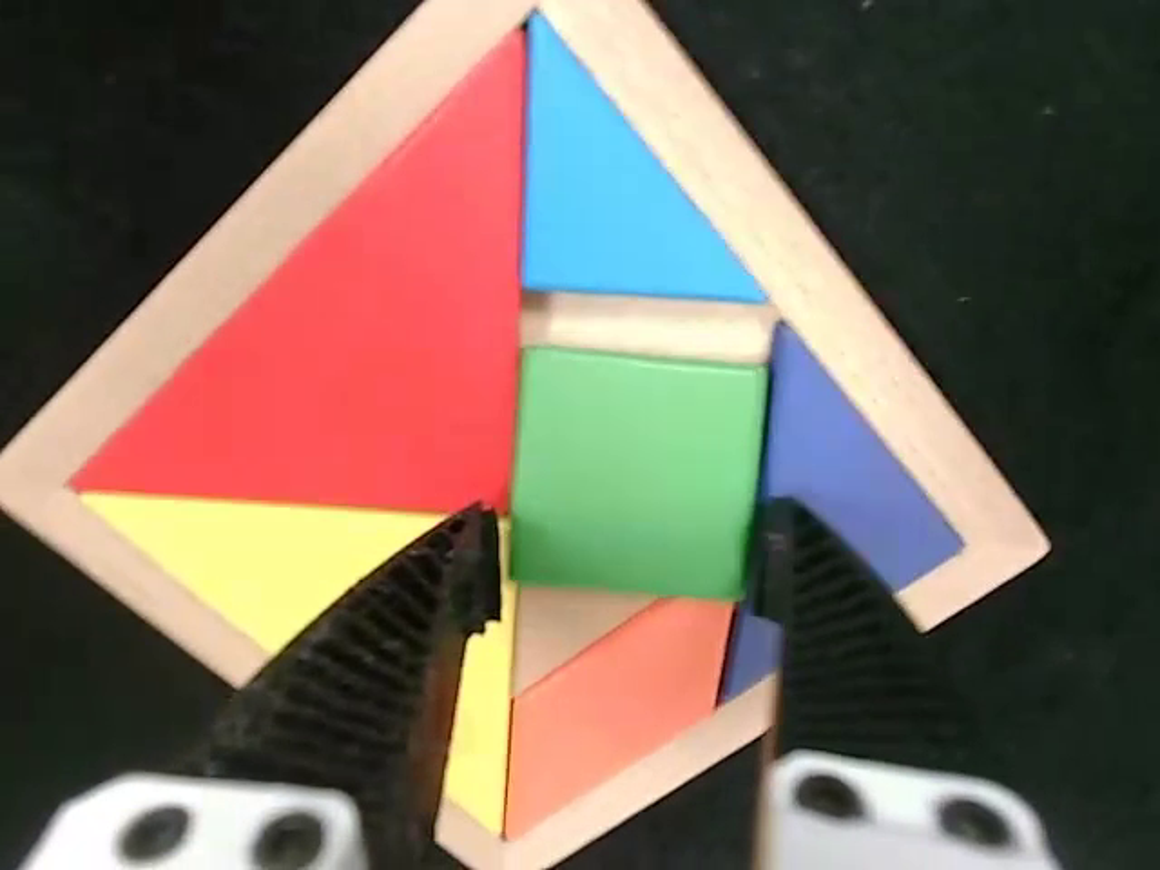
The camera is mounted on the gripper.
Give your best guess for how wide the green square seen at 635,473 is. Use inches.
1.5 inches or so.

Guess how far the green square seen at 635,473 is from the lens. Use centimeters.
Depth: 12.9 centimeters.

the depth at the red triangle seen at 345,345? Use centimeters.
12.3 centimeters, roughly.

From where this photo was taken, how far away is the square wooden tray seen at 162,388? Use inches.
It's 4.9 inches away.

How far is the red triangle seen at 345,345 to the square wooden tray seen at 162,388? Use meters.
Around 0.029 meters.

